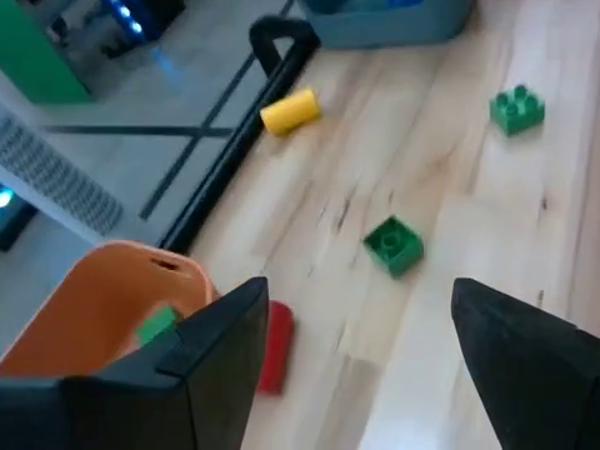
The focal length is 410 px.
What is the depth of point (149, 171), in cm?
214.4
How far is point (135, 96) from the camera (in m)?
2.757
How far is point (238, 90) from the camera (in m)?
2.320
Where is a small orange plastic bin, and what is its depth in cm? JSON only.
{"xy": [130, 279], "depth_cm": 33.1}
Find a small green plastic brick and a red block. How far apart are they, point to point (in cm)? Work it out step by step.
Small green plastic brick: at (394, 244), depth ≈ 30.5 cm
Red block: at (280, 314), depth ≈ 29.3 cm
Gap across the image ≈ 9.8 cm
Depth gap = 30.5 - 29.3 = 1.2 cm
Distance = sqrt(gap across the image^2 + depth gap^2) = sqrt(9.8^2 + 1.2^2) = 9.9 cm
